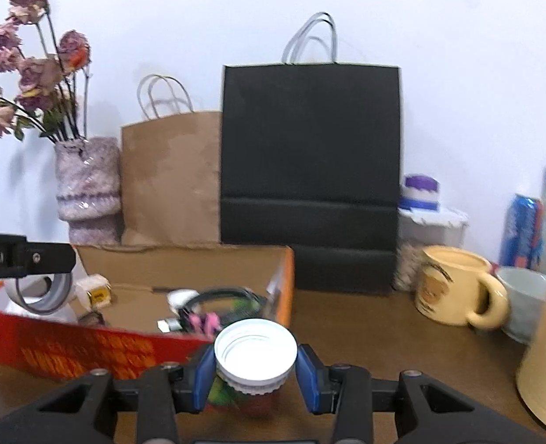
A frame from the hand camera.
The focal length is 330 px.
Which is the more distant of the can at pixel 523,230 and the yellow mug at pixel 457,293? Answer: the can
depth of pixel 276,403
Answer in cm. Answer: approx. 21.5 cm
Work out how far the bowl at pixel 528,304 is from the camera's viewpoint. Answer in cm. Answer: approx. 27.4 cm
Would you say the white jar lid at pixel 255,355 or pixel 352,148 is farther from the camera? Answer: pixel 352,148
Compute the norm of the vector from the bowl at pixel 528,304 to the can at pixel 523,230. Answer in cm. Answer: approx. 23.2 cm
